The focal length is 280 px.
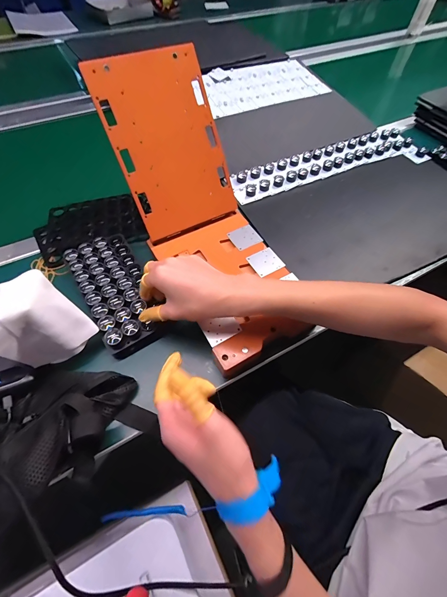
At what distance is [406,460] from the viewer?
422mm

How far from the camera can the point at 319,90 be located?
2.433 ft

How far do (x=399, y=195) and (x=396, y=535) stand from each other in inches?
22.72

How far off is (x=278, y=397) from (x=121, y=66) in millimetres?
530

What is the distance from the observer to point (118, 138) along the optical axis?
377mm

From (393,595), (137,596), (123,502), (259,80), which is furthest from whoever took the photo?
(259,80)

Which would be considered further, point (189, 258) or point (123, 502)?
point (123, 502)

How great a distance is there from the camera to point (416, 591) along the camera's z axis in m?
0.273

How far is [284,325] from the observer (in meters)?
0.375

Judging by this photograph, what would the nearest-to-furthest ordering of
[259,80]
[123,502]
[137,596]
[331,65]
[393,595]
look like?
[393,595] → [137,596] → [123,502] → [259,80] → [331,65]

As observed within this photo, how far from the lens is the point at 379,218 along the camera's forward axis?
1.800ft

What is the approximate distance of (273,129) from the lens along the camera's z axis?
2.375 feet

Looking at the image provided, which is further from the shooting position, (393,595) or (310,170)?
(310,170)

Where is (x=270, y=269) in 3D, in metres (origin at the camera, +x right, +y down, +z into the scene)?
(0.073, -0.045, 0.427)

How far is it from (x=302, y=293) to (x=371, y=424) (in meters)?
0.329

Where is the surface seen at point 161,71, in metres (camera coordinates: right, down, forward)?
(-0.086, -0.315, 0.383)

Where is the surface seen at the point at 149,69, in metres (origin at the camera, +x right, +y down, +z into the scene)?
(-0.101, -0.314, 0.378)

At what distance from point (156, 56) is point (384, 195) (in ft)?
1.604

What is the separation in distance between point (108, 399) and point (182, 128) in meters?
0.393

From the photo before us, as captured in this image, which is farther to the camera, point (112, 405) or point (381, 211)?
point (381, 211)

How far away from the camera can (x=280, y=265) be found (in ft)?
1.413

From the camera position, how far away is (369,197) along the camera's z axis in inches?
22.73

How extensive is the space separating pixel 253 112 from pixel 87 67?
454mm
